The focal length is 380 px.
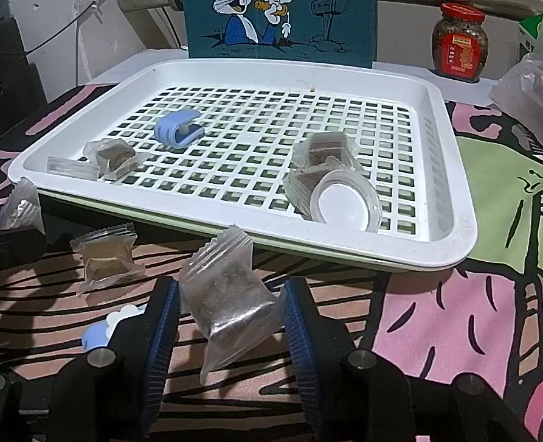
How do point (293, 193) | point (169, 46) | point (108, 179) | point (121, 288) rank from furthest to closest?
point (169, 46) > point (108, 179) > point (293, 193) > point (121, 288)

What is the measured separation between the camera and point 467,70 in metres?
0.429

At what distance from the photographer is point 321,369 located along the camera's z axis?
0.080 metres

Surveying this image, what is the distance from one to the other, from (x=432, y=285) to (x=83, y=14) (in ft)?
1.894

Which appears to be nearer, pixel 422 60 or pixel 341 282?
pixel 341 282

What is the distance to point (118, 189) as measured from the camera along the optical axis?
0.202 m

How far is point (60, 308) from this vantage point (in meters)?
0.181

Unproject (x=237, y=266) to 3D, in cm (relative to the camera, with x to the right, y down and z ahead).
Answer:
(-1.2, 1.6, 13.2)

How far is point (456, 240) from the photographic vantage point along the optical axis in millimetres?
168

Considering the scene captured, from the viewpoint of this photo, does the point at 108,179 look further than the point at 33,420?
Yes

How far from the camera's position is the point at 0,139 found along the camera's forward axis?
0.346 metres

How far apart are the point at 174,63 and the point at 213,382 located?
14.15 inches

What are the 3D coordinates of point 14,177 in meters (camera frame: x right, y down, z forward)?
(-0.183, -0.028, 0.221)

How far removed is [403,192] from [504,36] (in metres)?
1.590

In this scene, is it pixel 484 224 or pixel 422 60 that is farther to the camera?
pixel 422 60

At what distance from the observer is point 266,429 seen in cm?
13.7

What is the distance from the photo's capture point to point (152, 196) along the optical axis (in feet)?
0.642

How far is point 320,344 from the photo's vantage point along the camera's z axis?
0.291ft

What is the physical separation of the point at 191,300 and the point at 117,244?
0.297ft

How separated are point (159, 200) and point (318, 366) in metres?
0.138

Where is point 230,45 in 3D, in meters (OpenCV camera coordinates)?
(-0.052, -0.237, 0.465)

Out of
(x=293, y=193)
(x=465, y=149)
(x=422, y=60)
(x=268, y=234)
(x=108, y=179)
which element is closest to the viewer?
(x=268, y=234)

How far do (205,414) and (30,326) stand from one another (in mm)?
110
